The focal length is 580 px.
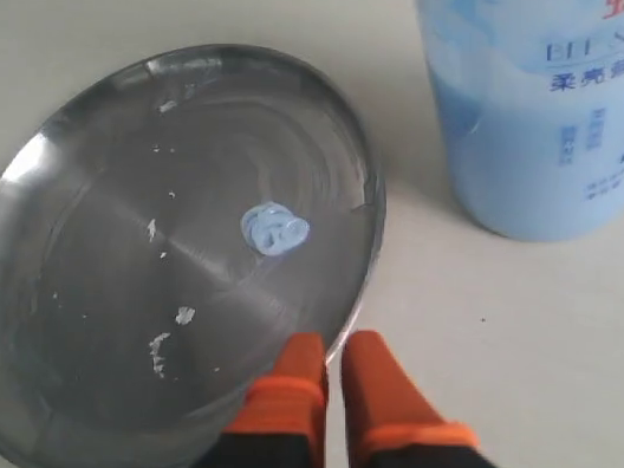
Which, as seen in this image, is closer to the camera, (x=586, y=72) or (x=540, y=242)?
(x=586, y=72)

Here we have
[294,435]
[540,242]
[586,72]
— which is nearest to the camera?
[294,435]

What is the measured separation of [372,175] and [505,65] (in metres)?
0.145

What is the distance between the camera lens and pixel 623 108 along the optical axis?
0.181m

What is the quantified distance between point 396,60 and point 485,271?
0.489ft

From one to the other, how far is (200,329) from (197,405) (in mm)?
41

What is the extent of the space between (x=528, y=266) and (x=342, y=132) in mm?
124

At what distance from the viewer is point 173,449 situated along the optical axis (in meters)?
0.267

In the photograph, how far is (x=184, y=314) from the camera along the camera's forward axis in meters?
0.310

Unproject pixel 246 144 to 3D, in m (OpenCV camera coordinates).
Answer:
(-0.040, -0.054, 0.354)

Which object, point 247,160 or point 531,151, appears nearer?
point 531,151

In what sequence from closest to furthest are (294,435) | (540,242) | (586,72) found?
(294,435) → (586,72) → (540,242)

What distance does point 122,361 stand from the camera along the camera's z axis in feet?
0.998

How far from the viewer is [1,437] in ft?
0.953

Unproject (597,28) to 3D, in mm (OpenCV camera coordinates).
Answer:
(74, -53, 148)

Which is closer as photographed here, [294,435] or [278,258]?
[294,435]

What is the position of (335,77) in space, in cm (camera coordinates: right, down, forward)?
(1.5, -9.9, 36.5)

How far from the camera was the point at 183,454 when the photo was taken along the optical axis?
26.4 centimetres

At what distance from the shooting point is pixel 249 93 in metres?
0.364

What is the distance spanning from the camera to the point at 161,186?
0.361 meters

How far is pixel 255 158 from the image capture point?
34.8 cm

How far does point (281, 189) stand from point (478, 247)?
11.5 cm

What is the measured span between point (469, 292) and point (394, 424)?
0.670 ft
